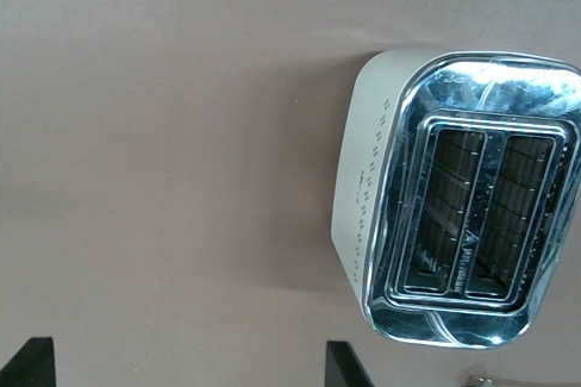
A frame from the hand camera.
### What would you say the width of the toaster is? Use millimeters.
210 mm

